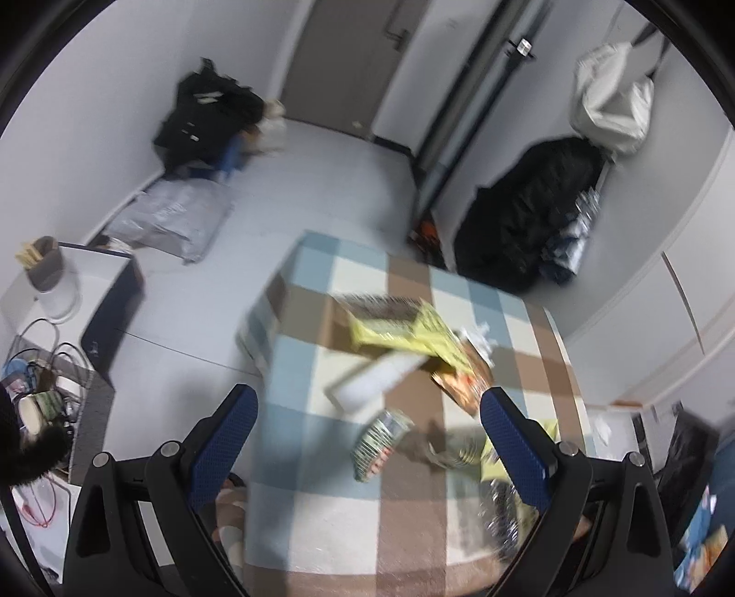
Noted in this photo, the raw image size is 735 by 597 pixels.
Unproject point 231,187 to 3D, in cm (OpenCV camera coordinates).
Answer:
(-57.9, -54.2, 103.6)

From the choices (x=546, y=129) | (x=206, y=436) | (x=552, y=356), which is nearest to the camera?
(x=206, y=436)

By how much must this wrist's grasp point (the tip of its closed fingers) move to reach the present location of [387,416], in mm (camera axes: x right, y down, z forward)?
(17, 47, 83)

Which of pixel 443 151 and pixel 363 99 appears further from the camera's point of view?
pixel 363 99

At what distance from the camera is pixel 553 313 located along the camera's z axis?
0.526m

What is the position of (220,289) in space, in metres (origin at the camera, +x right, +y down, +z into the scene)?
(-0.412, -0.069, 0.727)

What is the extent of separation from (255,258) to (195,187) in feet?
1.168

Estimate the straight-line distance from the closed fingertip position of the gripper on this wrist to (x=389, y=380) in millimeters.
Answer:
79

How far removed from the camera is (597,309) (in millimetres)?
410

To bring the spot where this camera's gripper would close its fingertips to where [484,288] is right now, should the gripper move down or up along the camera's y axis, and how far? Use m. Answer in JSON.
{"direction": "up", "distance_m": 0.072}

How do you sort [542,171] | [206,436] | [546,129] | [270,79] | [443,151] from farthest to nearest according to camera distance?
[270,79] > [443,151] > [546,129] > [542,171] > [206,436]

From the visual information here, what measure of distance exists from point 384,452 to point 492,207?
601 millimetres

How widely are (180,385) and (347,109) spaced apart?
2302 millimetres

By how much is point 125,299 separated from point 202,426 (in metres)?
0.603

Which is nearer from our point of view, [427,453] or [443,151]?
[427,453]

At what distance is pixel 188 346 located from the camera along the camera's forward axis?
0.591 metres

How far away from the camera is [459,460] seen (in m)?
0.214

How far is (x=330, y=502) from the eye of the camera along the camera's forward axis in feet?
0.541

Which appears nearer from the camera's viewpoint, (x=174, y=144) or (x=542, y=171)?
(x=542, y=171)

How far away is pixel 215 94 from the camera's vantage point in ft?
2.254

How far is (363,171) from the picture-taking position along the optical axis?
1.587 meters

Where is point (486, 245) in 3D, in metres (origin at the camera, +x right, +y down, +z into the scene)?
(0.264, -0.148, 0.572)

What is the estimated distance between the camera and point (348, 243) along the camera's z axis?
343mm

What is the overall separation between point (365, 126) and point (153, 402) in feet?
7.810

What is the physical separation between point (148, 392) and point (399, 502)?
60.0cm

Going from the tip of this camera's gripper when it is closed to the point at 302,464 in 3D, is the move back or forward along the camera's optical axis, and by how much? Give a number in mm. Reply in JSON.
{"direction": "forward", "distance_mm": 45}

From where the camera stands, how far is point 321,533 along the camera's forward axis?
148mm
